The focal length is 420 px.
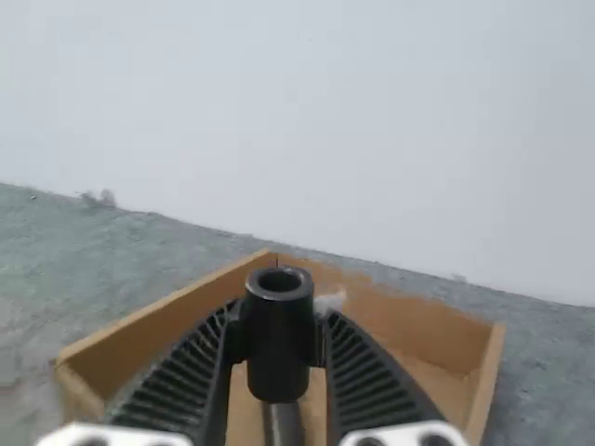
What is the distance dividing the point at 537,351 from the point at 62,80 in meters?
0.49

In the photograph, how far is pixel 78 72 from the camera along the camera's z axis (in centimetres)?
42.1

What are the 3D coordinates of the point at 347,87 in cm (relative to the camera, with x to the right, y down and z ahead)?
(3.3, -11.0, 34.1)

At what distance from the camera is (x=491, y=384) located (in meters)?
0.18

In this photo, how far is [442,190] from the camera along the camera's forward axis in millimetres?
343

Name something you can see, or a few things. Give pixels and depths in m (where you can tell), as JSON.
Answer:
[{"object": "cardboard box", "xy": [149, 326], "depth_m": 0.211}, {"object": "sleeve", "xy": [277, 296]}]

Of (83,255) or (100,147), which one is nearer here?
(83,255)

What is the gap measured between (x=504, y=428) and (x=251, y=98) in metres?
0.31

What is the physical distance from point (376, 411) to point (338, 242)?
310mm

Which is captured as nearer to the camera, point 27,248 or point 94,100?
point 27,248

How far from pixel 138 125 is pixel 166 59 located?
74 millimetres

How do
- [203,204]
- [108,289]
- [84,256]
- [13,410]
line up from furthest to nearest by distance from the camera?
1. [203,204]
2. [84,256]
3. [108,289]
4. [13,410]

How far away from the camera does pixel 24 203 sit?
45.6 cm

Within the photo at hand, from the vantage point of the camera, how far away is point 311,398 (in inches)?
8.61

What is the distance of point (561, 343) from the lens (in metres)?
0.28

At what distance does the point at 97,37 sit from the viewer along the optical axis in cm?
40.0

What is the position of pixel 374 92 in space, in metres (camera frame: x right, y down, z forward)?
(0.054, -0.105, 0.335)

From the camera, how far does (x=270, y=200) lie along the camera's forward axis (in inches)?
15.72
